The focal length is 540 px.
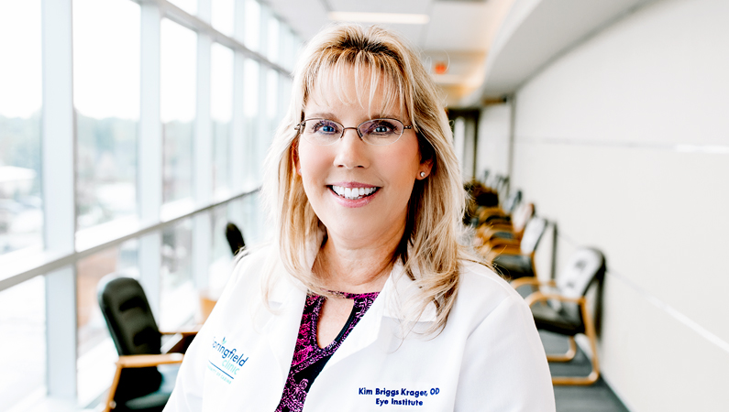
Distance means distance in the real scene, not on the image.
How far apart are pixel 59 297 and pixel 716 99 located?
358 centimetres

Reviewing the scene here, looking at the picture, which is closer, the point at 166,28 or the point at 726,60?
the point at 726,60

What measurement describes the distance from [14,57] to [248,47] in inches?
150

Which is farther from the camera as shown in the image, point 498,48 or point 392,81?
point 498,48

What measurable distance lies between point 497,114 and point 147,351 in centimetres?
1005

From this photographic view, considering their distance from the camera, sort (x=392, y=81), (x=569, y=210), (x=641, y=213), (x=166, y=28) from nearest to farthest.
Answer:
(x=392, y=81) < (x=641, y=213) < (x=166, y=28) < (x=569, y=210)

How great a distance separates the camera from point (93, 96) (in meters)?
3.38

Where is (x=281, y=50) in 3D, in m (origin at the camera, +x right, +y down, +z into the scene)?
(-1.28, -2.39, 8.26)

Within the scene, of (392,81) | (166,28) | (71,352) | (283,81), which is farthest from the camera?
(283,81)

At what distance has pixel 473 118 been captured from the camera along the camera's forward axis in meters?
14.9

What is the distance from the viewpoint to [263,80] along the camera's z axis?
24.0 ft

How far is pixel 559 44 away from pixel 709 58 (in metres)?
3.12

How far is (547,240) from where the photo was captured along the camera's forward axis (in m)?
6.39

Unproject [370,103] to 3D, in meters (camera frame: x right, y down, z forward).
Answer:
(0.01, -0.22, 1.17)

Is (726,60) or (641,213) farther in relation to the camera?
(641,213)

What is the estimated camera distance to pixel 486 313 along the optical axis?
1.11 m

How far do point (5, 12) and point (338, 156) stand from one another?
221cm

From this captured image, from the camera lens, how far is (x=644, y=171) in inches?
139

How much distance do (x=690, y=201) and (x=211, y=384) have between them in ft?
8.82

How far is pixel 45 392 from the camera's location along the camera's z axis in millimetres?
3006

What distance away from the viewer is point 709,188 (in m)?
2.71

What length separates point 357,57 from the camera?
1.19 m

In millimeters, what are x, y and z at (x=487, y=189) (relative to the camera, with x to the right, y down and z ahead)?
(2667, -368, 11641)
